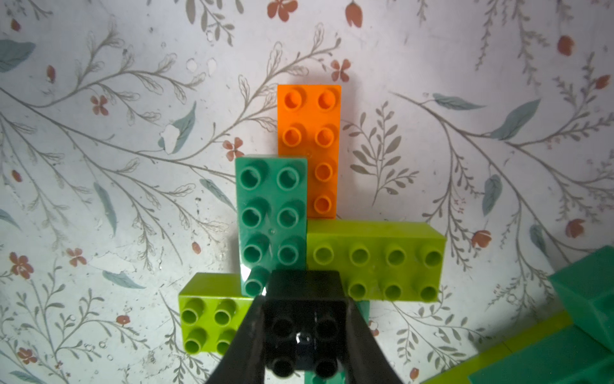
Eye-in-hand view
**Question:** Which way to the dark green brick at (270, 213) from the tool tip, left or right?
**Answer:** Left.

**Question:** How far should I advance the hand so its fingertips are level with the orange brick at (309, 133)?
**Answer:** 0.043 meters.

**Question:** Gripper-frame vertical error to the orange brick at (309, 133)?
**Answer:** Up: 0.063 meters.

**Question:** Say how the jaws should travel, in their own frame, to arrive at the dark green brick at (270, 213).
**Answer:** Left: 0.016 meters, then up: 0.036 meters, then forward: 0.018 meters.

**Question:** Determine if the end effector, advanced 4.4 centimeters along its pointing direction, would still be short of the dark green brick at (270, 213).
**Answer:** Nope.

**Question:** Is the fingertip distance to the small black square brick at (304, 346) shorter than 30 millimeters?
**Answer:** Yep.

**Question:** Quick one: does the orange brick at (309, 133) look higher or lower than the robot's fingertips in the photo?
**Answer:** Higher.

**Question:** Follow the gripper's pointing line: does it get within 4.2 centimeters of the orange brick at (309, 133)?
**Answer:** Nope.

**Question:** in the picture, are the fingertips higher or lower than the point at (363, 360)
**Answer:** Higher.

